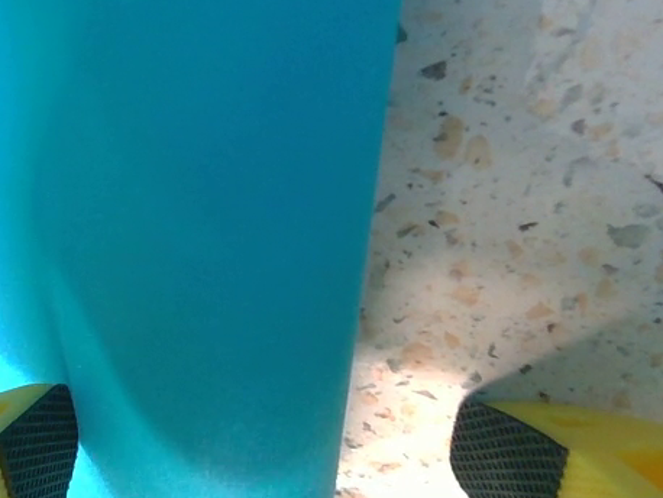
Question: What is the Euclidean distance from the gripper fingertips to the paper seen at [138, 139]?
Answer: 49mm

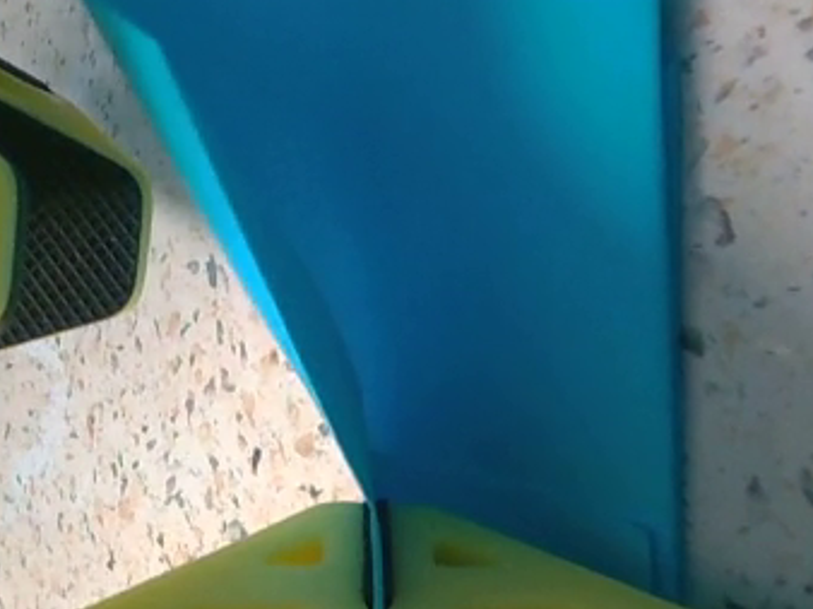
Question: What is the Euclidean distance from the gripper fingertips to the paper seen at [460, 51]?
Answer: 53mm

